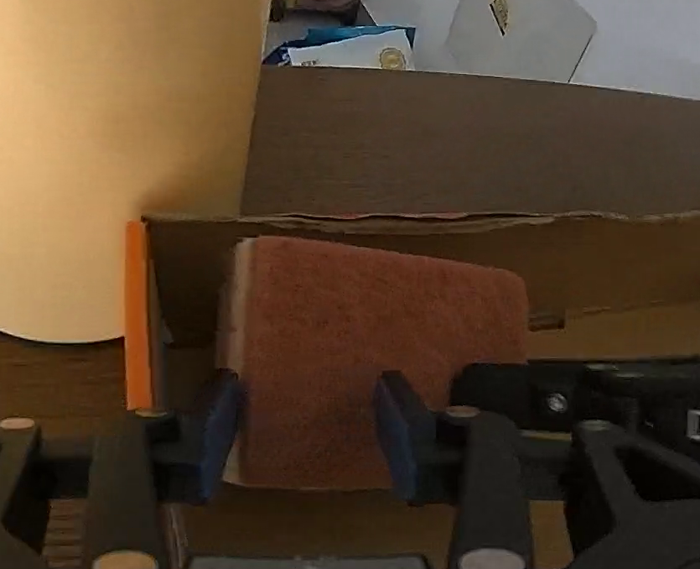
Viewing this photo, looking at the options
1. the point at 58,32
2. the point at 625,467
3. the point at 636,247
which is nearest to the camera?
the point at 625,467

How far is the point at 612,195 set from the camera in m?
0.366

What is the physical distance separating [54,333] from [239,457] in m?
0.105

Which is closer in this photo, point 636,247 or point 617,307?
point 636,247

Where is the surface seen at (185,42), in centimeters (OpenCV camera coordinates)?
(-4.2, -6.1, 14.7)

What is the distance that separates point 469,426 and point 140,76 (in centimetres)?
11.4

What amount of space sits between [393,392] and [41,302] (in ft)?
0.443

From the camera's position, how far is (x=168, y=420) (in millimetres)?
100

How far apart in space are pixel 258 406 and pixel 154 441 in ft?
0.173

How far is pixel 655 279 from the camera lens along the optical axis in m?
0.291

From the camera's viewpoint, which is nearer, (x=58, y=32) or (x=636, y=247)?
(x=58, y=32)

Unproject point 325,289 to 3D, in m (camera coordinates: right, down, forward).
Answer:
(-0.006, 0.001, 0.162)

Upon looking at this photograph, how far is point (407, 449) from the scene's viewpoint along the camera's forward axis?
0.350 ft

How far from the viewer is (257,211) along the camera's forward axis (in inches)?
11.14

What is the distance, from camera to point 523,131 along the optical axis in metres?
0.381

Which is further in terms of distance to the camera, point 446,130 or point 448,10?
point 448,10

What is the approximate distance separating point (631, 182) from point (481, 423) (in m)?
0.335

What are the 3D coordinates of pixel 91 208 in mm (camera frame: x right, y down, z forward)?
(-76, -21, 172)

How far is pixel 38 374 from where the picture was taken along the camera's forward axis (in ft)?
0.684

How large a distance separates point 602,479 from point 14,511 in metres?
0.078

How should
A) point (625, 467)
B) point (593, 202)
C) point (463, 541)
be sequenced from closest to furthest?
1. point (463, 541)
2. point (625, 467)
3. point (593, 202)

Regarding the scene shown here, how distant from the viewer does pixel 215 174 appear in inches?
7.62

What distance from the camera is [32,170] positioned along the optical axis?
6.15 inches
